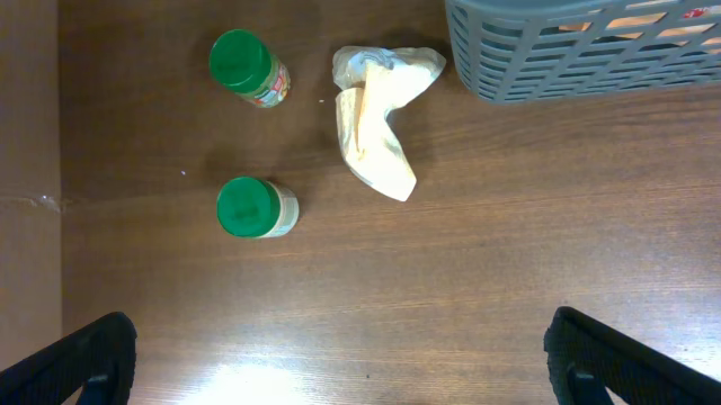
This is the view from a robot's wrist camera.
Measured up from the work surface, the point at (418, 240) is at 0.00 m.
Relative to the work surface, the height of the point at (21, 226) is 0.06 m.
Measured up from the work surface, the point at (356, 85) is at 0.06 m.
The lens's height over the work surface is 0.44 m.
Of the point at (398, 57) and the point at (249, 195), the point at (249, 195) is higher.
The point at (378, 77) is 0.07 m above the work surface.
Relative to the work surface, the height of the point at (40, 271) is 0.03 m.
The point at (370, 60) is 0.07 m above the work surface.
